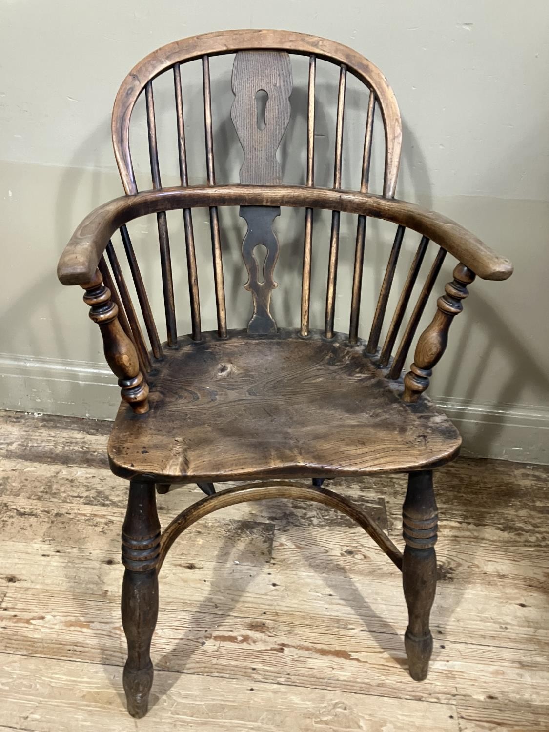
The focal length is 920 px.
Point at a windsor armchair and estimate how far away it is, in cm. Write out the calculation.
Pixel: (263, 363)
Edges: (145, 711), (263, 35)
Apparent size = √((263 − 145)² + (711 − 35)²) = 686 px
Physical size ≈ 101.3 cm
Distance from the camera = focal length × physical size / apparent size = 920 × 101.3 / 686 = 135.9 cm
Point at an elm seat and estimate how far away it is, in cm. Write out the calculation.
Pixel: (275, 415)
Edges: (117, 415), (445, 415)
Apparent size = 445 − 117 = 328 px
Physical size ≈ 46.1 cm
Distance from the camera = focal length × physical size / apparent size = 920 × 46.1 / 328 = 129.3 cm
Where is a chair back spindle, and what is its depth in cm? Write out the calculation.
Pixel: (310, 212)
Edges: (305, 335), (312, 53)
Apparent size = √((312 − 305)² + (335 − 53)²) = 282 px
Physical size ≈ 45.3 cm
Distance from the camera = focal length × physical size / apparent size = 920 × 45.3 / 282 = 147.8 cm
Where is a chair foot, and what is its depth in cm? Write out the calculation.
Pixel: (139, 593)
Edges: (139, 718), (141, 483)
Apparent size = √((141 − 139)² + (718 − 483)²) = 235 px
Physical size ≈ 32.4 cm
Distance from the camera = focal length × physical size / apparent size = 920 × 32.4 / 235 = 126.8 cm
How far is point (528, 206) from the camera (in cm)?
165.7
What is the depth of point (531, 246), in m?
1.695
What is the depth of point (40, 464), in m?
1.805
